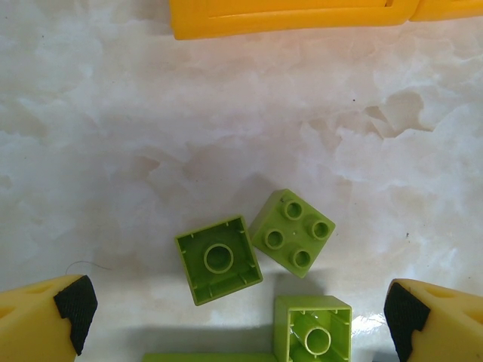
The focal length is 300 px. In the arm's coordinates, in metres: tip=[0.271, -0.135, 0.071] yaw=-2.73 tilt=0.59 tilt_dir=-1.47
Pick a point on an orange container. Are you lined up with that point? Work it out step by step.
Orange container: at (195, 18)
Going straight down, the gripper lands at: (220, 269)
Error right in the image ≈ -0.015 m
Error up in the image ≈ 0.107 m
Image right, in the arm's axes = (cos(yaw), sin(yaw)) = (cos(-2.73), sin(-2.73)) = (-0.916, -0.400)
Image up, in the arm's axes = (-sin(yaw), cos(yaw)) = (0.400, -0.916)
Move = error right · image right + error up · image up = -0.015 · (-0.916, -0.400) + 0.107 · (0.400, -0.916) = (0.057, -0.092) m
Target = tip + move = (0.271, -0.135) + (0.057, -0.092) = (0.328, -0.227) m
Length of the move = √(0.057² + (-0.092)²) = 0.108 m
Lined up (within 0.02 m)? 0.108 ≥ 0.02, so no
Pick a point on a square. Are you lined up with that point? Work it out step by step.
Square: at (216, 253)
Going straight down, the gripper lands at: (220, 269)
Error right in the image ≈ -0.001 m
Error up in the image ≈ 0.007 m
Image right, in the arm's axes = (cos(yaw), sin(yaw)) = (cos(-2.73), sin(-2.73)) = (-0.916, -0.400)
Image up, in the arm's axes = (-sin(yaw), cos(yaw)) = (0.400, -0.916)
Move = error right · image right + error up · image up = -0.001 · (-0.916, -0.400) + 0.007 · (0.400, -0.916) = (0.004, -0.006) m
Target = tip + move = (0.271, -0.135) + (0.004, -0.006) = (0.275, -0.141) m
Length of the move = √(0.004² + (-0.006)²) = 0.007 m
Lined up (within 0.02 m)? 0.007 < 0.02, so yes
